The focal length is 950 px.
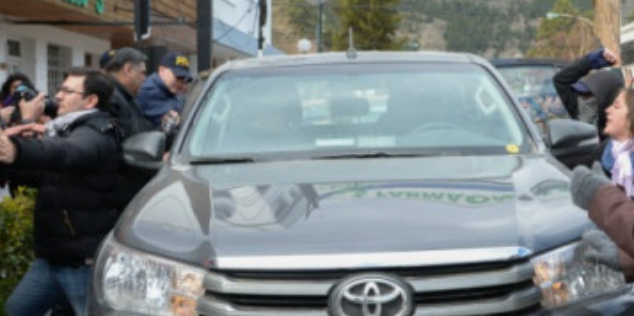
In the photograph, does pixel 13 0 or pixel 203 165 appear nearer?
pixel 203 165

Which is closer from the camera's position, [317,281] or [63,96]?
[317,281]

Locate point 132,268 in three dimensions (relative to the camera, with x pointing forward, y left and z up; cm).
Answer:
(314, 60, -36)

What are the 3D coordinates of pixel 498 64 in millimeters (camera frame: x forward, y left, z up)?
(9180, -1756, 903)

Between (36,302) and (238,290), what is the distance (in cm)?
213

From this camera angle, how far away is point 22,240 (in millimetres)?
6919

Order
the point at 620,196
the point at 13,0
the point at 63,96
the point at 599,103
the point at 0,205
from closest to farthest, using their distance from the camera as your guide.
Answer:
the point at 620,196 → the point at 63,96 → the point at 599,103 → the point at 0,205 → the point at 13,0

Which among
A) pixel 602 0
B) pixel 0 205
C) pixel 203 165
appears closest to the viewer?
pixel 203 165

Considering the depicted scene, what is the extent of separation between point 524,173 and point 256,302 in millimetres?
1330

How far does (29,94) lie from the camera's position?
4722 millimetres

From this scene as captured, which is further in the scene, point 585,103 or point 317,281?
point 585,103

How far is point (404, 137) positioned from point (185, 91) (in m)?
3.84

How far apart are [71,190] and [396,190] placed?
1964mm

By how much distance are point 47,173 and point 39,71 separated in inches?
536

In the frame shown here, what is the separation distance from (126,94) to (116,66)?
398 mm

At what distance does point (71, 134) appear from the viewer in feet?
14.6

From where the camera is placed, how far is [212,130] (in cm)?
434

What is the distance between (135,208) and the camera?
3.58 meters

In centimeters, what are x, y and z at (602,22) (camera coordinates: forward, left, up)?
(1816, -551, 262)

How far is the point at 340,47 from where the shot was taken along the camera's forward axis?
7022cm

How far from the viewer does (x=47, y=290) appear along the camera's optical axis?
4707mm

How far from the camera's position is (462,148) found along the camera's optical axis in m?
4.08

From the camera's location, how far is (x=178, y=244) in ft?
10.2
